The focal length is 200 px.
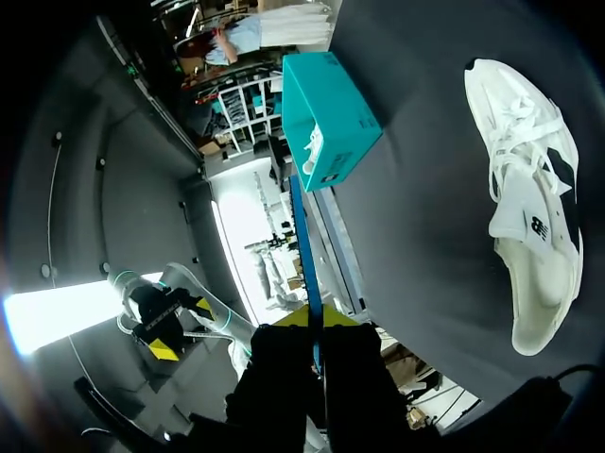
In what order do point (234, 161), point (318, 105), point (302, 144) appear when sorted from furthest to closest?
point (234, 161) → point (302, 144) → point (318, 105)

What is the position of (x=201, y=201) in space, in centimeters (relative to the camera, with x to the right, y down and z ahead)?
(-295.5, -78.5, 441.7)

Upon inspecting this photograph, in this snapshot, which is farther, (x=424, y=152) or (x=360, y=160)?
(x=360, y=160)

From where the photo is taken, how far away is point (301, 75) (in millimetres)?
349

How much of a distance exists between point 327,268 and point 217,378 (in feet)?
11.170

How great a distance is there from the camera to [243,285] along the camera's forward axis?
449.2cm

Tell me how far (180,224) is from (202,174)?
146.6cm

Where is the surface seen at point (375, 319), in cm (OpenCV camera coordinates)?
(27.4, 41.3, 84.8)

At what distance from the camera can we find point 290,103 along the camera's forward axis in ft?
1.855

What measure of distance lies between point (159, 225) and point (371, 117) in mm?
4057

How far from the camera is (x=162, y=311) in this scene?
9.11 inches

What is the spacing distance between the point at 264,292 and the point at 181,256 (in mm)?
3195

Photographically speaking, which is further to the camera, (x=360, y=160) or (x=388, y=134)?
(x=360, y=160)

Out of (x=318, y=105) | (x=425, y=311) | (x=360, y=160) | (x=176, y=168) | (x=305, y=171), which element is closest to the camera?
(x=318, y=105)

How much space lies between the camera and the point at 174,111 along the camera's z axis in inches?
104.89

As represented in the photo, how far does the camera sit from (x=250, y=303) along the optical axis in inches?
176.44

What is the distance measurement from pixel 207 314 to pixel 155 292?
119mm

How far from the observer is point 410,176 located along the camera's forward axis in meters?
0.345

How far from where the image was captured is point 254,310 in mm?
4499

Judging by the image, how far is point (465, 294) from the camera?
275 millimetres

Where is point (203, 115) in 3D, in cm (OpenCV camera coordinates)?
(-189.3, -194.0, 248.1)

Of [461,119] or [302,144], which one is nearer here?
[461,119]

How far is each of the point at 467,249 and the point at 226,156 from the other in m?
5.399
